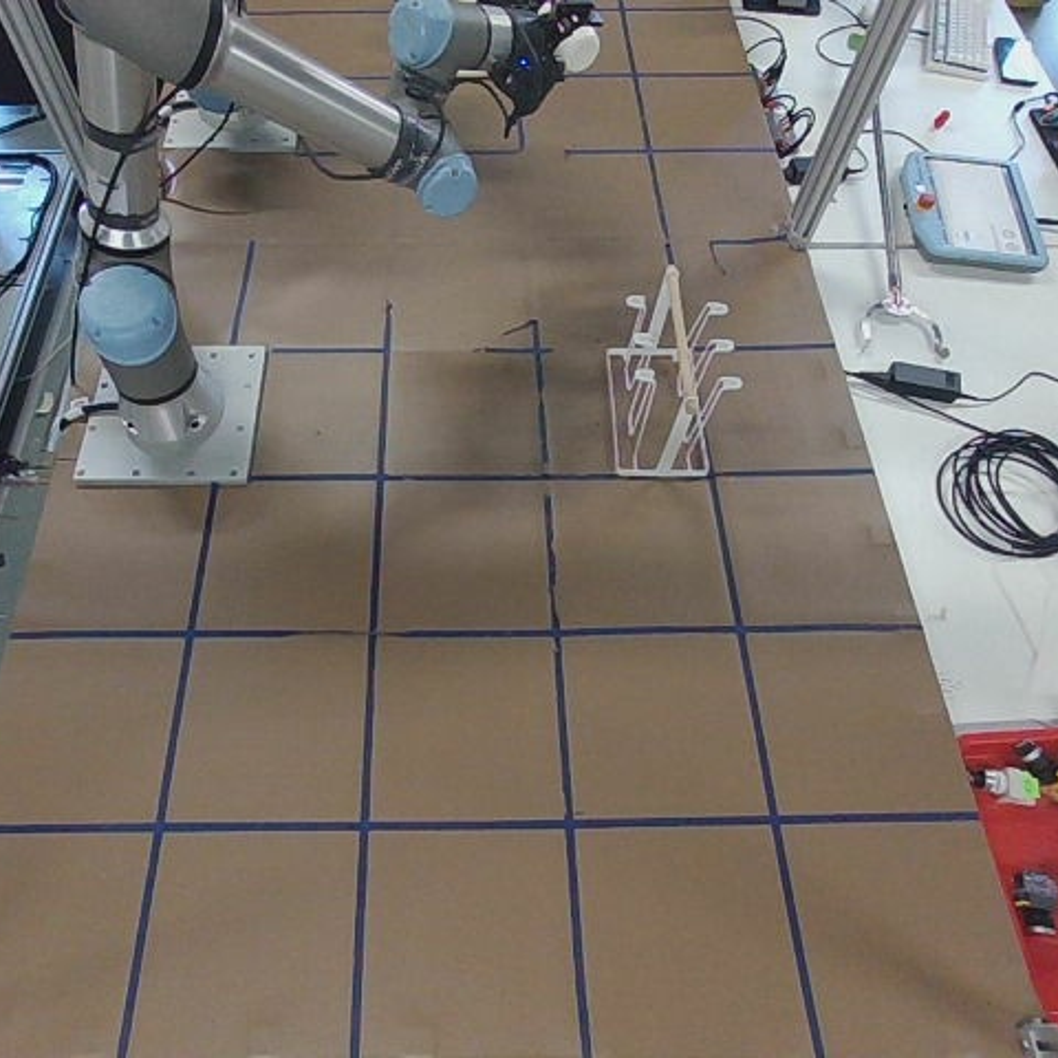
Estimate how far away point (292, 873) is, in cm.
92.1
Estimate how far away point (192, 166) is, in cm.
147.8
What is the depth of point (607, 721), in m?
1.00
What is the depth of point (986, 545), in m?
1.20
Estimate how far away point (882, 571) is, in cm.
109.5
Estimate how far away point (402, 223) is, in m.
1.44
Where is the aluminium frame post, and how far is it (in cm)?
(884, 42), 109.6 cm
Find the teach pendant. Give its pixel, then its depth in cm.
(964, 210), 152.0 cm
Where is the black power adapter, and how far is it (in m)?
(935, 382), 1.336 m
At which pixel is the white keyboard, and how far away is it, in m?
(962, 45), 1.765 m
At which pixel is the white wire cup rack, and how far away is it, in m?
(662, 404), 1.232 m
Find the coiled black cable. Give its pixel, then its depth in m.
(1012, 492), 1.237 m
